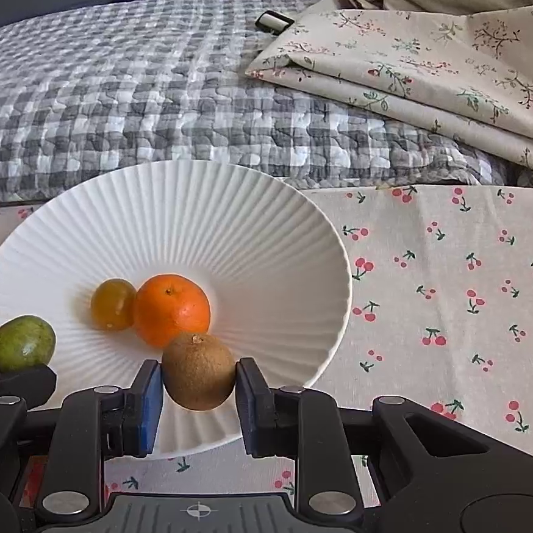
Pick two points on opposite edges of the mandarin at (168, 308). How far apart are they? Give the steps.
Actual size ≈ 4.1 cm
Opposite edges: (134, 321), (205, 295)
Size in the image = √((205 − 134)² + (321 − 295)²) = 76 px
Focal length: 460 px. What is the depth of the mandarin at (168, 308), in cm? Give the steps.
Distance = focal length × actual size ÷ size in the image = 460 × 4.1 ÷ 76 = 24.8 cm
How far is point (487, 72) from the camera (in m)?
0.350
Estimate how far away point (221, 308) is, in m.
0.270
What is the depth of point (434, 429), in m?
0.076
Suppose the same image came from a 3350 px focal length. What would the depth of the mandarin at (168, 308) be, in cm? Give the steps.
Distance = focal length × actual size ÷ size in the image = 3350 × 4.1 ÷ 76 = 180.7 cm
